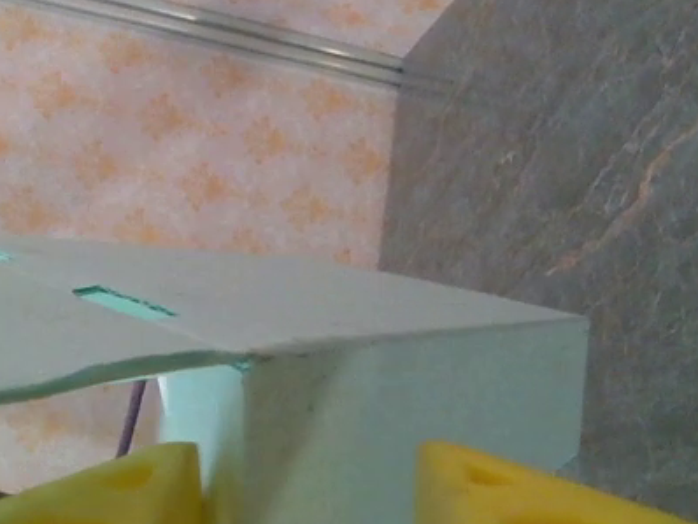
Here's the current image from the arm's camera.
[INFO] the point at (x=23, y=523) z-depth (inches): 2.8
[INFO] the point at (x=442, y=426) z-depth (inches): 5.7
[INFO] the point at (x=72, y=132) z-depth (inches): 29.8
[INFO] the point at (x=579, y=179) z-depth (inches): 17.1
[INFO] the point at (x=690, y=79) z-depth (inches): 13.9
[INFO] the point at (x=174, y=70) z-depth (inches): 31.4
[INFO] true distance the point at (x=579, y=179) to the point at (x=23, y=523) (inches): 16.3
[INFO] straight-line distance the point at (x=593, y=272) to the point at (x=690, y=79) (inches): 4.6
